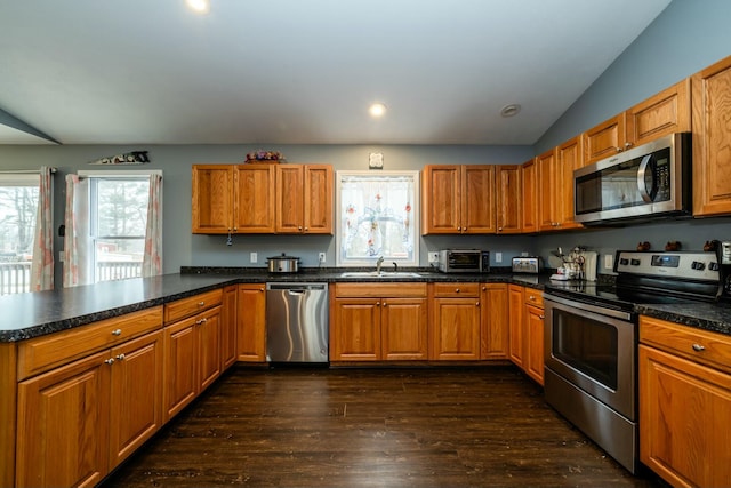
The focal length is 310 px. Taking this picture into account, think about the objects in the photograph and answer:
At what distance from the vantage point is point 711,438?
50.6 inches

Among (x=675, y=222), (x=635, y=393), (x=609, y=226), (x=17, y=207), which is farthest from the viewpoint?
(x=17, y=207)

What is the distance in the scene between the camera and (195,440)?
191cm

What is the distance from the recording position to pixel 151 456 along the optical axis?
69.1 inches

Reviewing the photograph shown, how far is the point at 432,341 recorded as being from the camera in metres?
3.03

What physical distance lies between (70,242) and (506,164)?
5.18 meters

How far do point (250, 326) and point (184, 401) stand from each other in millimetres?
961

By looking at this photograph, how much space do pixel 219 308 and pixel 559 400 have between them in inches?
108

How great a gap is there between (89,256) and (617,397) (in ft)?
16.7

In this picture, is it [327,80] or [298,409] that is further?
[327,80]

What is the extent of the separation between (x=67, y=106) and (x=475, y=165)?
427 centimetres

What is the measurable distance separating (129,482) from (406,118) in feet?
11.4

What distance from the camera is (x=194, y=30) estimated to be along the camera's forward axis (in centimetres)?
229

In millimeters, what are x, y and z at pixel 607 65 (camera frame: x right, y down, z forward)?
(2069, -1526, 2631)

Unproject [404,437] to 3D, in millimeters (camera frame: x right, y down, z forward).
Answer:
(249, 1218, 1938)

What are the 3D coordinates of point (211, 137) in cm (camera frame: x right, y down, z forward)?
(-179, -124, 358)

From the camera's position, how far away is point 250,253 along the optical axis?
3.70 m

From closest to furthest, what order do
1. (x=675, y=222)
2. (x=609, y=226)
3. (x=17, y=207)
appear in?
(x=675, y=222) < (x=609, y=226) < (x=17, y=207)

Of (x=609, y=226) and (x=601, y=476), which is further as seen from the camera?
(x=609, y=226)

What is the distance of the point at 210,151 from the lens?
371cm

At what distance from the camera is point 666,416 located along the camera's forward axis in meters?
1.46

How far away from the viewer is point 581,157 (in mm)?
2496

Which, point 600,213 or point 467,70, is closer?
point 600,213
